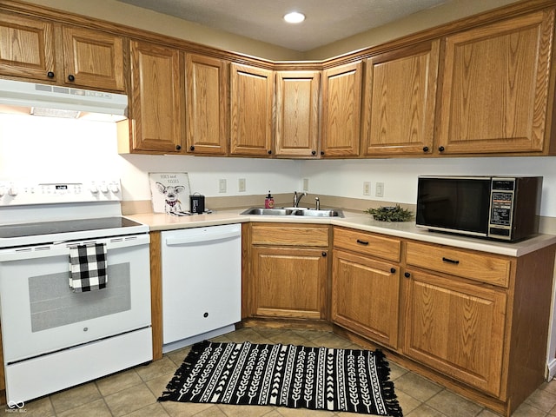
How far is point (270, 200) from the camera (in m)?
3.371
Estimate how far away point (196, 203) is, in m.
2.923
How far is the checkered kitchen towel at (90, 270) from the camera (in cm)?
201.6
